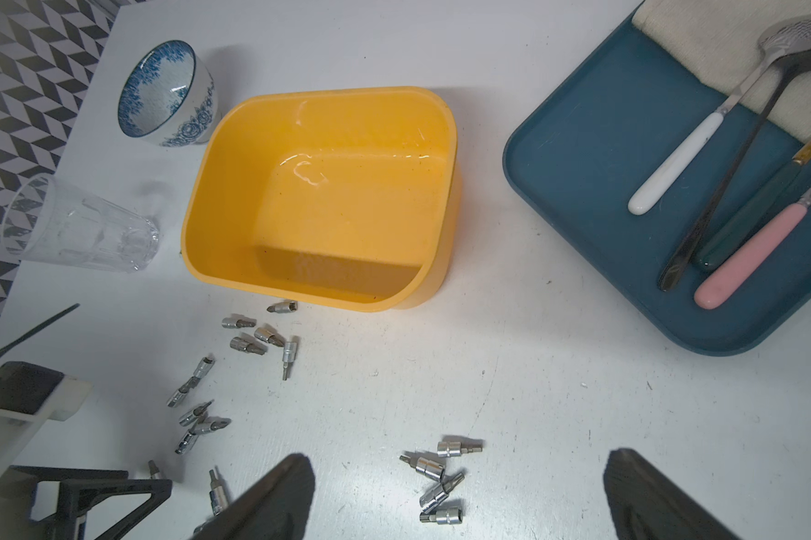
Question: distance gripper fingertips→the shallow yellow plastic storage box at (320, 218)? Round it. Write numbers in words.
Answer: Twenty-six centimetres

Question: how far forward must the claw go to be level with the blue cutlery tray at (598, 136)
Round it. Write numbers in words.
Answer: Twenty-two centimetres

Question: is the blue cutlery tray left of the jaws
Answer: No

